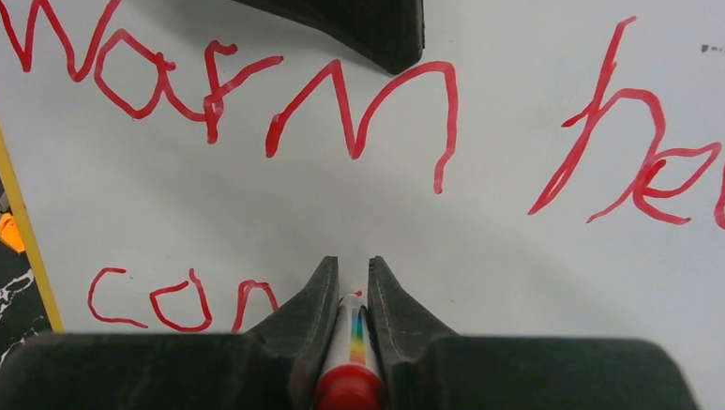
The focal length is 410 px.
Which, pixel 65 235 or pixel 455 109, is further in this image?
pixel 65 235

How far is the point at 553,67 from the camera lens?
4.91 inches

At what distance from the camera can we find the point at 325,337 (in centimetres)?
8.5

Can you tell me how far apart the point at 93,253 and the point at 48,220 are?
2.3cm

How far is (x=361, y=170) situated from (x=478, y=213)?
47 millimetres

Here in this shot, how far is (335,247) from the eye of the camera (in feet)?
0.56

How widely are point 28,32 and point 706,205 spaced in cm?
24.2

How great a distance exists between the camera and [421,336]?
78 mm

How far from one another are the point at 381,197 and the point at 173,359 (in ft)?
0.41

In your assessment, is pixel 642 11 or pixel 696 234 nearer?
pixel 642 11

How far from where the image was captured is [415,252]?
0.545 feet

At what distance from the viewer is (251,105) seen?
5.61 inches

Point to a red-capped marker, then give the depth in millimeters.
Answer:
(354,349), 80 millimeters

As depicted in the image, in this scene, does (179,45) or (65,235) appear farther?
(65,235)

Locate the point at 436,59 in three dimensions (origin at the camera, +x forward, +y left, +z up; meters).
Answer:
(0.128, -0.023, 0.045)

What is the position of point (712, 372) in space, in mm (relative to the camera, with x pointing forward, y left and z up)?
(183, -159, -76)

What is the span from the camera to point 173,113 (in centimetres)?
14.7

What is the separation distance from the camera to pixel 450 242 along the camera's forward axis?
16.2cm
